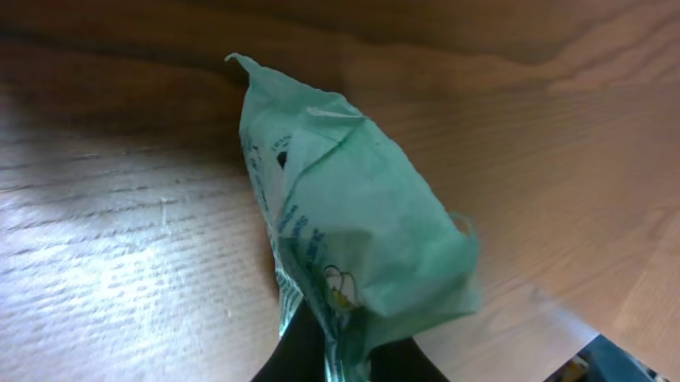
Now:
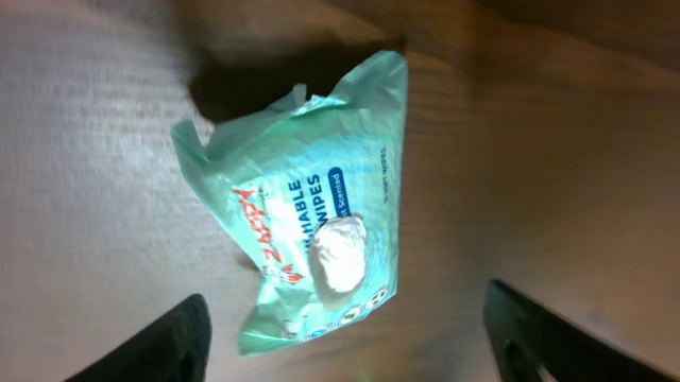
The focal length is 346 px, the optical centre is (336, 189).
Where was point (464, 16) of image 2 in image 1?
[318, 47]
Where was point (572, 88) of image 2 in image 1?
[450, 97]
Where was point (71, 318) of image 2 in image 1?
out of view
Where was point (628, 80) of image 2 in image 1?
[496, 78]
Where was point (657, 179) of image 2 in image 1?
[547, 161]
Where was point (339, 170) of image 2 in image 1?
moved
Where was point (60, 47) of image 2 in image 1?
out of view
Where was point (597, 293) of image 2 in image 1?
[533, 276]
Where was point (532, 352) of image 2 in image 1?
on the gripper
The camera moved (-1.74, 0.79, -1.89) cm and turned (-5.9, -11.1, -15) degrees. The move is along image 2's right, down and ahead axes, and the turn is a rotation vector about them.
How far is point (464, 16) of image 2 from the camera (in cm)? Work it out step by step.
Match in image 1: (318, 47)
Lens distortion: small
Without the rotation = (318, 47) rotated by (5.9, 11.1, 15) degrees = (431, 10)
Shift in x = 431 − 464 = -33 px
Pixels from centre = 431 − 336 = 95 px
Depth = (focal length × move right − pixels from centre × move ahead) / shift = (346 × (-1.74) − 95 × (-1.89)) / (-33) = (-602.04 − (-179.55)) / (-33) = -422.49 / (-33) = 12.8 cm
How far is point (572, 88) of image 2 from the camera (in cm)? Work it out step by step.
Match in image 1: (450, 97)
Lens distortion: small
Without the rotation = (450, 97) rotated by (5.9, 11.1, 15) degrees = (563, 94)
Shift in x = 563 − 572 = -9 px, too small to triangulate
Depth ≈ 15.3 cm
